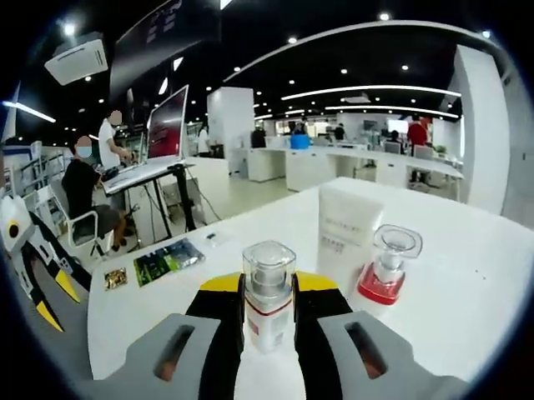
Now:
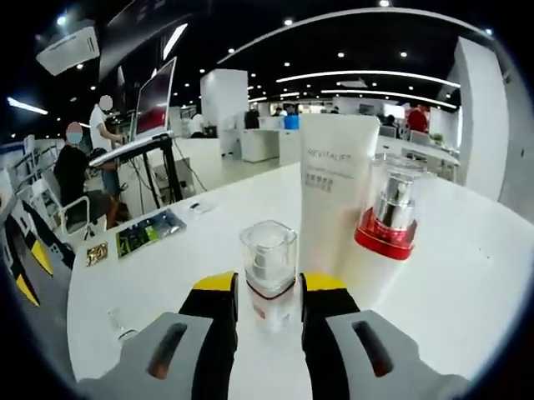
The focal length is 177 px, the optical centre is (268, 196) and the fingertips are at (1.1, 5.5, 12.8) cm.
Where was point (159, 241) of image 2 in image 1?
[179, 271]
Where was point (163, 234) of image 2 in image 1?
[183, 265]
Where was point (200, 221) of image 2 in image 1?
[218, 252]
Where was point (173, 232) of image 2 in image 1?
[193, 263]
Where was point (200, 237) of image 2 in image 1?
[218, 268]
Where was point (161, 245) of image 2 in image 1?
[181, 275]
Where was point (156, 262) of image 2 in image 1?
[178, 291]
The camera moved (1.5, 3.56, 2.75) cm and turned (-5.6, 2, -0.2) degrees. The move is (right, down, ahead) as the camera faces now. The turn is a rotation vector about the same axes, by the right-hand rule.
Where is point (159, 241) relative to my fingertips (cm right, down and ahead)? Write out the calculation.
Same point in image 1: (179, 271)
Lens distortion: too large to triangulate
Depth ≈ 27.5 cm
Right of the camera ≈ -20.2 cm
Down from the camera ≈ 8.2 cm
Offset = (right, down, depth) − fingertips = (-20.2, 8.2, 27.5) − (1.1, 5.5, 12.8) = (-21.3, 2.7, 14.7) cm
Would closing now pinch that exact spot? no
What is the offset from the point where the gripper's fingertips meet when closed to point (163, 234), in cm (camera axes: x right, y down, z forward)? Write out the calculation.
Same point in image 1: (183, 265)
Lens distortion: too large to triangulate
Depth ≈ 29.0 cm
Right of the camera ≈ -20.1 cm
Down from the camera ≈ 7.2 cm
Offset = (right, down, depth) − fingertips = (-20.1, 7.2, 29.0) − (1.1, 5.5, 12.8) = (-21.2, 1.7, 16.2) cm
Would closing now pinch that exact spot? no
